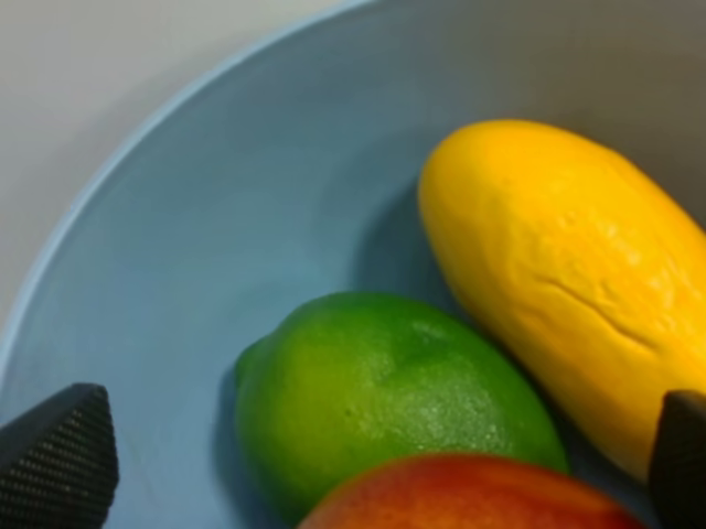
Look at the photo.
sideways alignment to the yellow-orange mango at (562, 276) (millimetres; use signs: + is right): 43
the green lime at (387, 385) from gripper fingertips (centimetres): 2.7
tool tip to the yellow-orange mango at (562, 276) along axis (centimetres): 3.9
